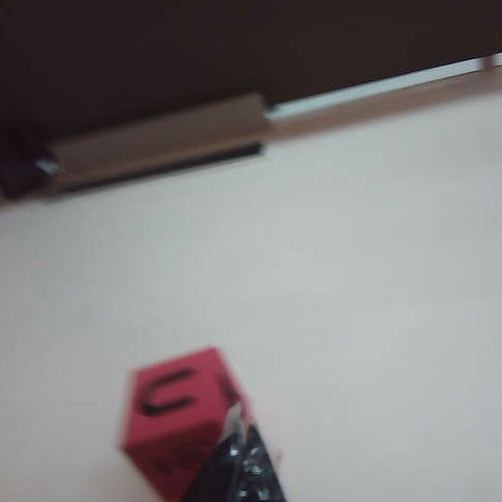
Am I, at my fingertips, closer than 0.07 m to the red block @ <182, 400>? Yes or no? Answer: No.
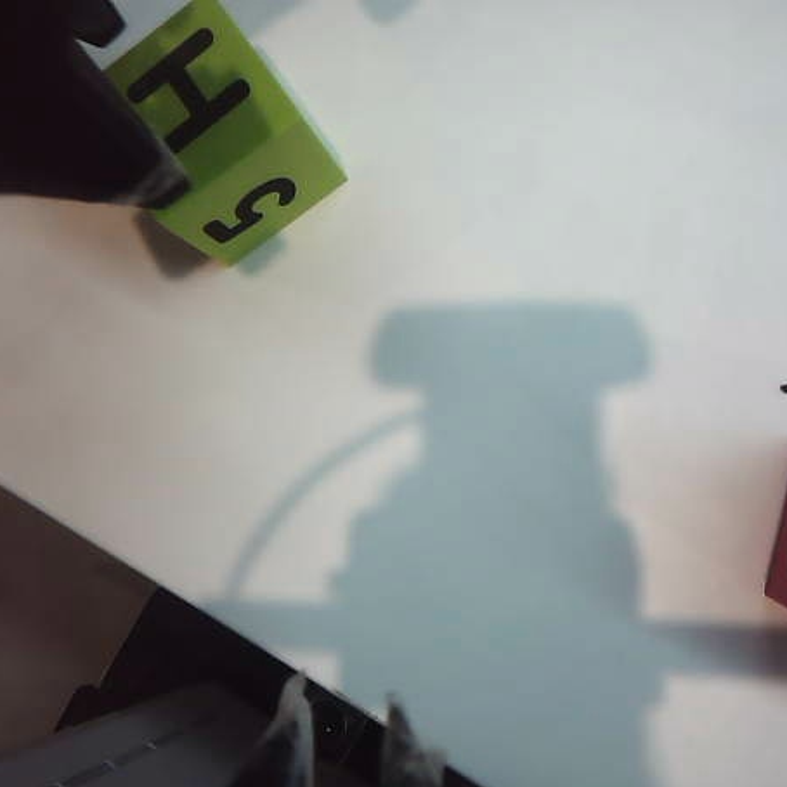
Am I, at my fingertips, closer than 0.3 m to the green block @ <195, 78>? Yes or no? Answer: Yes.
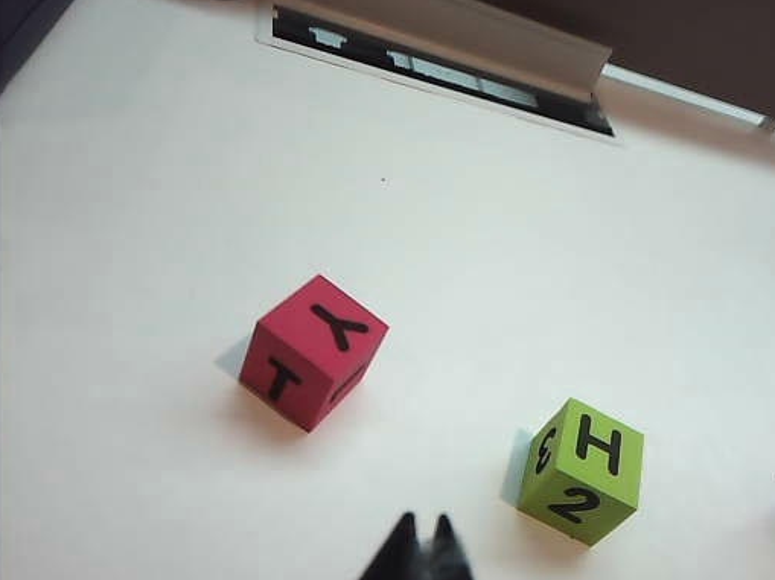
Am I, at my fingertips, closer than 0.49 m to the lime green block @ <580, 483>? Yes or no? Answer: Yes.
